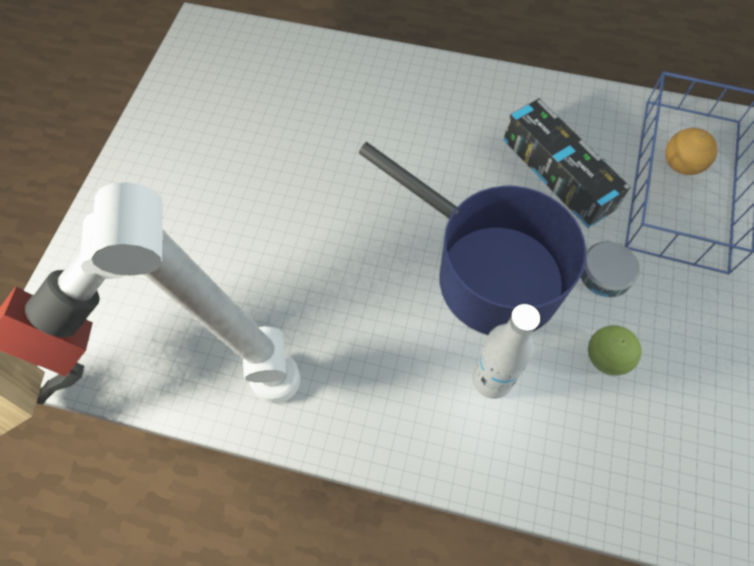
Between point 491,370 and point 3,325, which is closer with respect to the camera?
point 3,325

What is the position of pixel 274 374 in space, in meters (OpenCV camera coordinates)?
(-0.131, 0.116, 0.801)

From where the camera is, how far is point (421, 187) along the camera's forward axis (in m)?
0.914

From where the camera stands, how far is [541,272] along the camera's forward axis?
989mm

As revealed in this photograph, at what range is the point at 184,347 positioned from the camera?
36.99 inches

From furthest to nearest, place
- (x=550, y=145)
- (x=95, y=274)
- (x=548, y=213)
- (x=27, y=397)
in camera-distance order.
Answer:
(x=550, y=145) > (x=548, y=213) > (x=27, y=397) > (x=95, y=274)

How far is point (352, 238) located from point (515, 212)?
0.857 feet

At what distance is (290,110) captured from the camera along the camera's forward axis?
1139mm

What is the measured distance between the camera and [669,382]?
91.3 centimetres

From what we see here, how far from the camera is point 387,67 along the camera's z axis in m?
1.185

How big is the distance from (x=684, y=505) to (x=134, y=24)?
211.7 cm

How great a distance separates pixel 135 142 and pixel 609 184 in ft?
2.649

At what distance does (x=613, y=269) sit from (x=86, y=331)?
0.746 m

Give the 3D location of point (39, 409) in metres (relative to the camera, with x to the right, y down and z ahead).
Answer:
(-0.826, 0.310, 1.531)

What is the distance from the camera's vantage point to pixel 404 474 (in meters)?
0.857

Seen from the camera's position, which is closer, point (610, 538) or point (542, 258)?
point (610, 538)

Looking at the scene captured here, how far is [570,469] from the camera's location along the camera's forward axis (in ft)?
2.821
